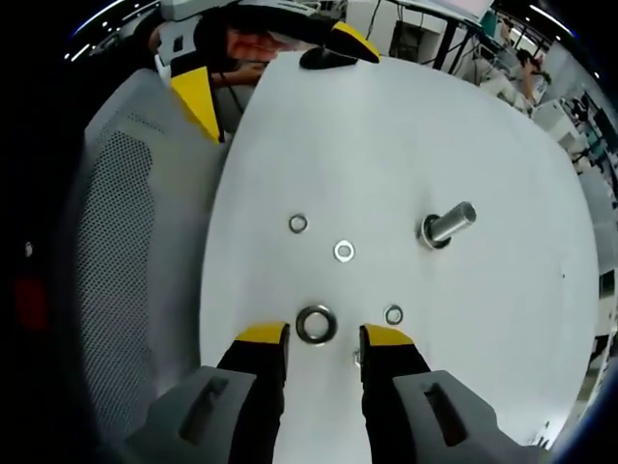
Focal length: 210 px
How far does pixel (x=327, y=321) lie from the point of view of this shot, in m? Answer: 0.166
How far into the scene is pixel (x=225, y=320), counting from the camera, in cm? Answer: 16.8
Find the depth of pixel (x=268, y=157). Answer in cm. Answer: 21.7
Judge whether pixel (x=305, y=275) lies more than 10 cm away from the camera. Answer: Yes.
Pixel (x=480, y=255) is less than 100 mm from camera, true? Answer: No.
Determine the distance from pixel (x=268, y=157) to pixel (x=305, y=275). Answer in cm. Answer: 13.7
